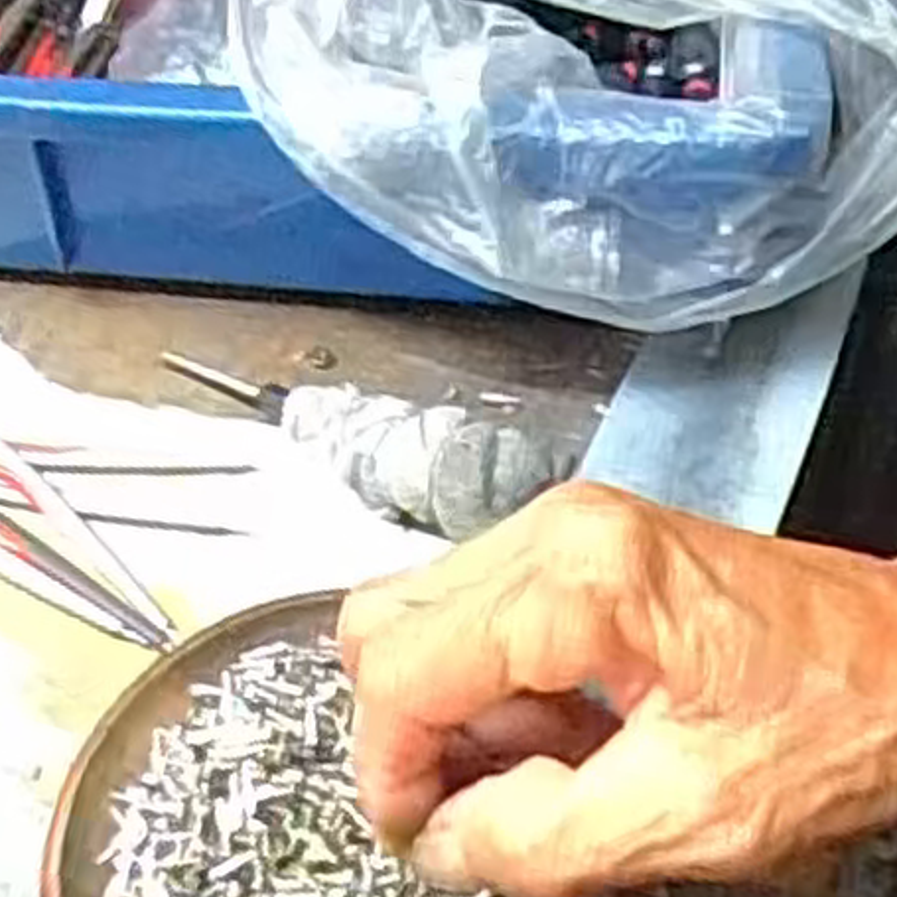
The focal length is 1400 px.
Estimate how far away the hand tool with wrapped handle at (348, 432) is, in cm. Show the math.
Endpoints: (171, 372), (577, 443)
Real span ≈ 10.9 cm
Apparent span = sqrt((577 - 171)^2 + (443 - 372)^2) = 412 px
Depth = focal length * real span / apparent span = 1400 * 10.9 / 412 = 37.0 cm
